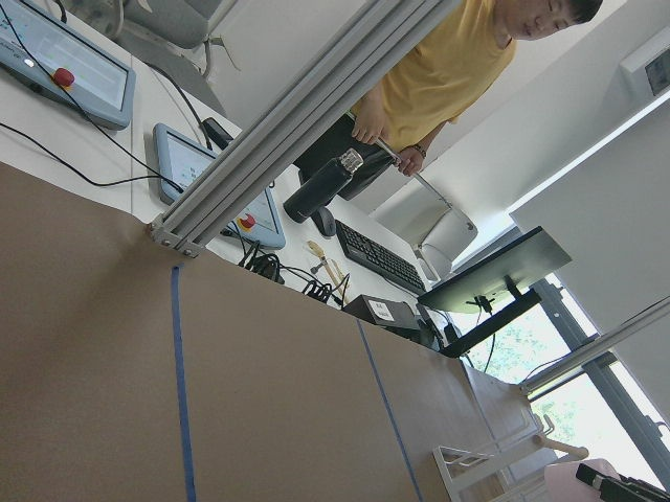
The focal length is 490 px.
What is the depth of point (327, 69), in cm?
49.4
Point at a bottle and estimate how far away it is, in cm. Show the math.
Position in the image: (315, 194)
Edges: (290, 216), (358, 153)
Size in pixels = sqrt((358 - 290)**2 + (216 - 153)**2) = 93 px
Actual size ~ 23.1 cm
Depth = focal length * actual size / size in pixels = 490 * 23.1 / 93 = 121.7 cm
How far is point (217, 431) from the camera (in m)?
0.500
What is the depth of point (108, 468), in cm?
39.3
